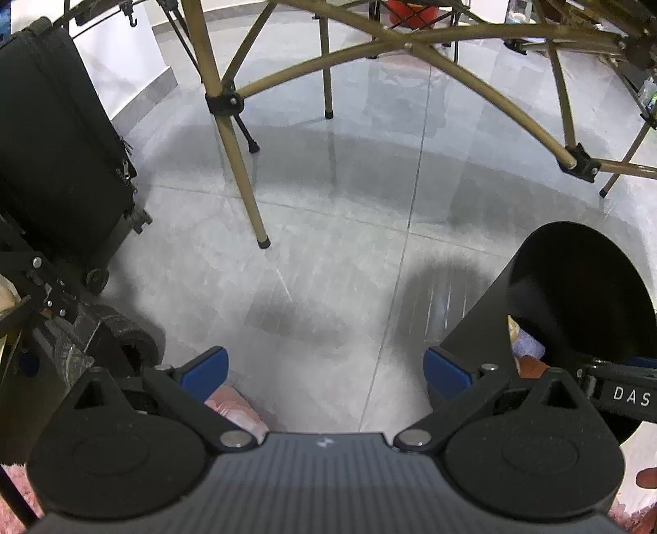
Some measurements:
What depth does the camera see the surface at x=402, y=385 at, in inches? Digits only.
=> 17.4
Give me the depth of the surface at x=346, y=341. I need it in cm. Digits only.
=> 47.8
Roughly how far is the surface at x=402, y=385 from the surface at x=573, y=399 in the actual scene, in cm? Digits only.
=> 40.0
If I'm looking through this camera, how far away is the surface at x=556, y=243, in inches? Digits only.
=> 10.2
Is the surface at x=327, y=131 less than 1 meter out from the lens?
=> Yep.
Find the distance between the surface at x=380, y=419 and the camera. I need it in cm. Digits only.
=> 41.9
